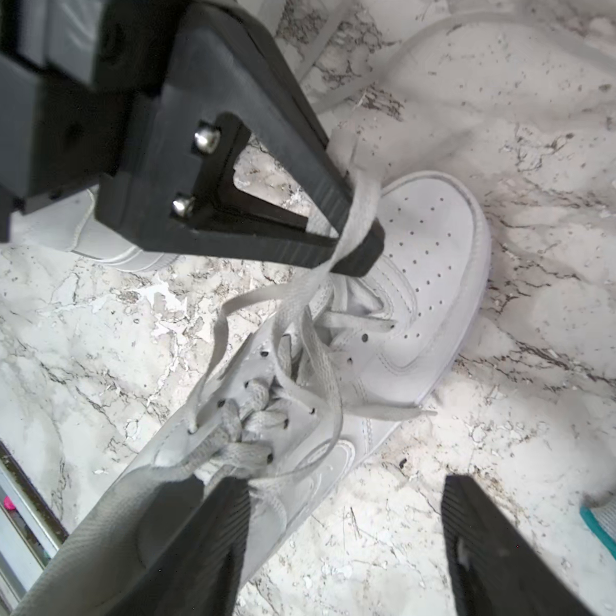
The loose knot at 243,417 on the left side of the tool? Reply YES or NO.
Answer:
YES
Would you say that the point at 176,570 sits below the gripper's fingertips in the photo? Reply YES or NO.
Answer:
YES
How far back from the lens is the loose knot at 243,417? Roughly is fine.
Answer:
5 inches
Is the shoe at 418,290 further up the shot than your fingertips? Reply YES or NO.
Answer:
YES
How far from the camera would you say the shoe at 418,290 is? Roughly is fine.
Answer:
7 inches
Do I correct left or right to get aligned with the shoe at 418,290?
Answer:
right
